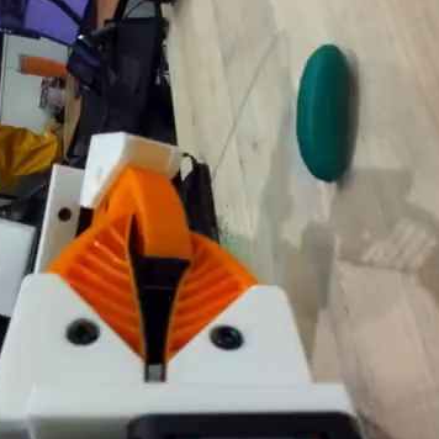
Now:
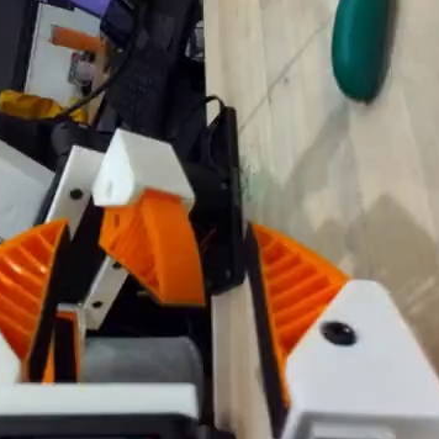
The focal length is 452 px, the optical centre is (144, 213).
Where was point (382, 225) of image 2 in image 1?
[362, 310]
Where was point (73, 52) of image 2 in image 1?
[42, 79]
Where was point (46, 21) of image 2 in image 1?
[12, 52]
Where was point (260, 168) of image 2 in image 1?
[238, 229]
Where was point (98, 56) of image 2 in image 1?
[68, 83]
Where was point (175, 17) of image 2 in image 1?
[141, 62]
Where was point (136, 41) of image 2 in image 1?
[103, 82]
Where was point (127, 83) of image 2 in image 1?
[99, 122]
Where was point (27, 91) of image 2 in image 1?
[0, 122]
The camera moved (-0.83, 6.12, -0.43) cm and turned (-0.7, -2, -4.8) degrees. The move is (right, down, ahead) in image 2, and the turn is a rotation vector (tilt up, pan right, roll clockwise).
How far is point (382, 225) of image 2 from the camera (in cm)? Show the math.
Match in image 1: (362, 310)
Lens distortion: small
With the camera's turn undone = (362, 310) rotated by (0.7, 2, 4.8) degrees = (372, 325)
Disparity in y = 325 − 225 = 100 px
Pixels from centre = 325 − 213 = 112 px
Depth = (focal length × move down − pixels from centre × move ahead) ÷ disparity = (452 × 6.12 − 112 × (-0.43)) ÷ 100 = (2766.24 − (-48.16)) ÷ 100 = 2814.4 ÷ 100 = 28.1 cm
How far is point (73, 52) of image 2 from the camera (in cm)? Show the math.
Match in image 1: (42, 79)
Lens distortion: small
With the camera's turn undone = (42, 79) rotated by (0.7, 2, 4.8) degrees = (70, 67)
Disparity in y = 67 − 52 = 15 px
Pixels from centre = 67 − 213 = -146 px
Depth = (focal length × move down − pixels from centre × move ahead) ÷ disparity = (452 × 6.12 − (-146) × (-0.43)) ÷ 15 = (2766.24 − 62.78) ÷ 15 = 2703.46 ÷ 15 = 180.2 cm
